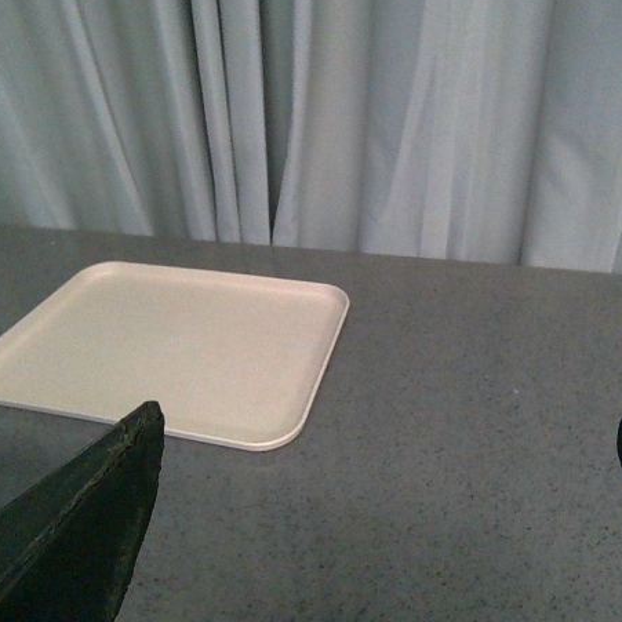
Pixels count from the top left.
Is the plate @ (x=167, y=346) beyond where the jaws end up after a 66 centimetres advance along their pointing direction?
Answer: No
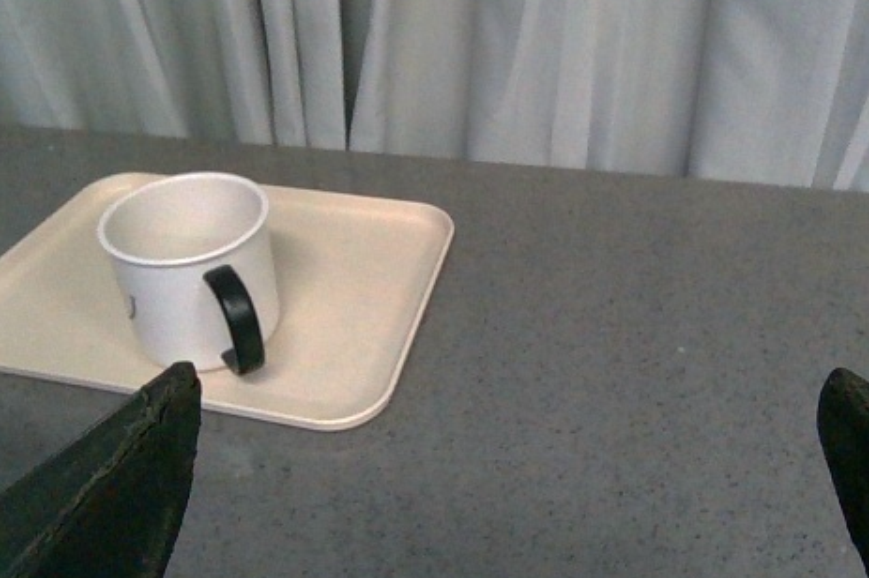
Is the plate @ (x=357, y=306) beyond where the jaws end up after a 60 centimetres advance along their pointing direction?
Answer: No
